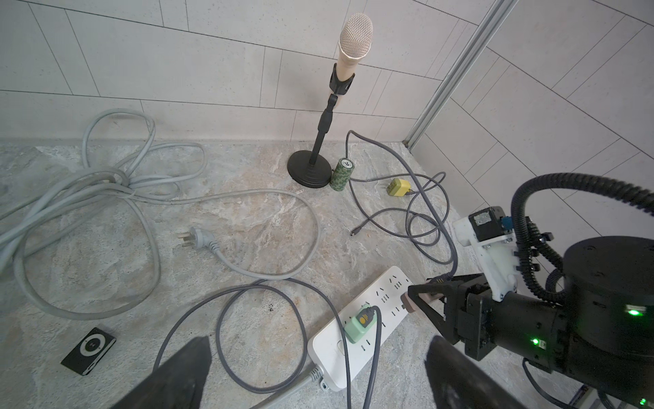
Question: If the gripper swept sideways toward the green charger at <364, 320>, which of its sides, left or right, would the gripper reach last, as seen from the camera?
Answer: right

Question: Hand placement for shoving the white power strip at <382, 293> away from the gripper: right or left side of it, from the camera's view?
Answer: left

